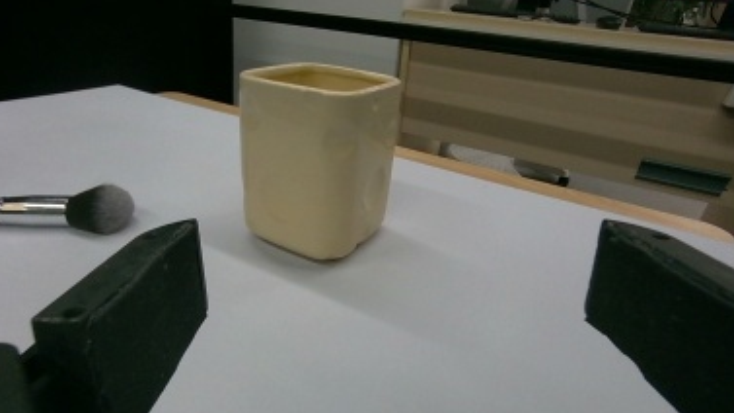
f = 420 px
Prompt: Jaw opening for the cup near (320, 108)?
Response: 3.7 inches

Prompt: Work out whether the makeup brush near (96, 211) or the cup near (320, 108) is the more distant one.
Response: the makeup brush

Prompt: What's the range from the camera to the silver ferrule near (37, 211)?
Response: 11.0 inches

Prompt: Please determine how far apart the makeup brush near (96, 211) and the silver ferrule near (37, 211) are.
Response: 1.7 inches

